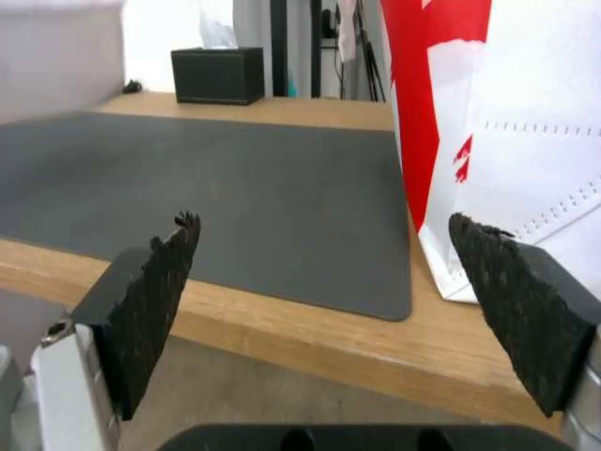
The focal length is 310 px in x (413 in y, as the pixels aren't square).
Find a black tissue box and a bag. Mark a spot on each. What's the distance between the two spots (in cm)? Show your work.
Black tissue box: pixel (210, 76), depth ≈ 75.5 cm
Bag: pixel (495, 89), depth ≈ 19.7 cm
Offset in the image plane ≈ 41.5 cm
Depth offset = 75.5 - 19.7 = 55.8 cm
Total distance = √(offset in the image plane² + depth offset²) = √(41.5² + 55.8²) = 69.5 cm
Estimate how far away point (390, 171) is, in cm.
43.2
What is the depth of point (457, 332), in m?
0.229
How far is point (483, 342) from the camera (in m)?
0.222
